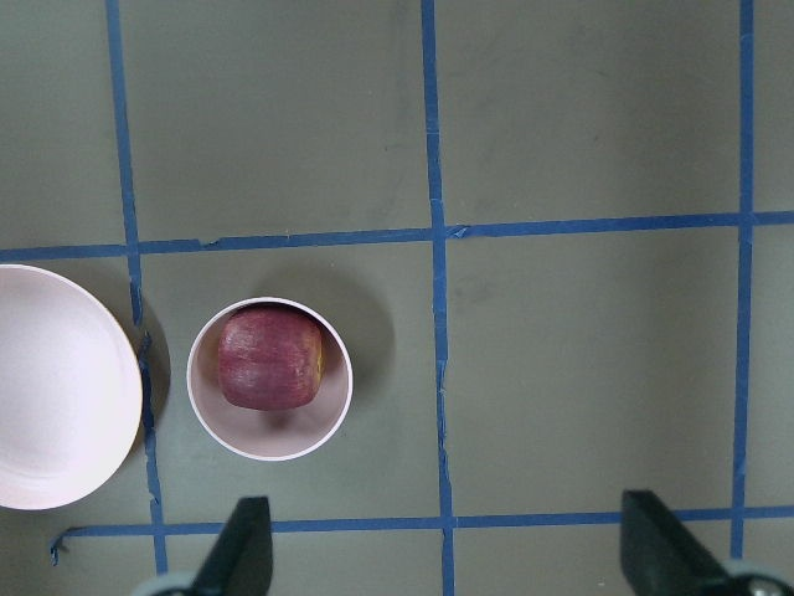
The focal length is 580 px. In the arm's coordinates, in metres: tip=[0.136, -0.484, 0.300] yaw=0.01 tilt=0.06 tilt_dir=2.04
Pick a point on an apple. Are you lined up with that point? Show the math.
Apple: pixel (272, 359)
Going straight down, the gripper lands at: (428, 354)
Gap right in the picture: about -0.110 m
Gap up in the picture: about 0.007 m
Picture right, in the arm's axes = (cos(yaw), sin(yaw)) = (cos(0.01), sin(0.01)) = (1.000, 0.010)
Picture up, in the arm's axes = (-sin(yaw), cos(yaw)) = (-0.010, 1.000)
Move = gap right * picture right + gap up * picture up = -0.110 * (1.000, 0.010) + 0.007 * (-0.010, 1.000) = (-0.110, 0.006) m
New position = tip + move = (0.136, -0.484) + (-0.110, 0.006) = (0.026, -0.478) m
Length of the move = sqrt((-0.110)^2 + 0.006^2) = 0.110 m
Lined up (within 0.02 m)? 0.110 >= 0.02, so no
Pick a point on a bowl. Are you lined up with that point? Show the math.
Bowl: pixel (248, 442)
Going straight down, the gripper lands at: (428, 354)
Gap right in the picture: about -0.137 m
Gap up in the picture: about -0.059 m
Picture right, in the arm's axes = (cos(yaw), sin(yaw)) = (cos(0.01), sin(0.01)) = (1.000, 0.010)
Picture up, in the arm's axes = (-sin(yaw), cos(yaw)) = (-0.010, 1.000)
Move = gap right * picture right + gap up * picture up = -0.137 * (1.000, 0.010) + (-0.059) * (-0.010, 1.000) = (-0.136, -0.060) m
New position = tip + move = (0.136, -0.484) + (-0.136, -0.060) = (0.000, -0.544) m
Length of the move = sqrt((-0.136)^2 + (-0.060)^2) = 0.149 m
Lined up (within 0.02 m)? 0.149 >= 0.02, so no
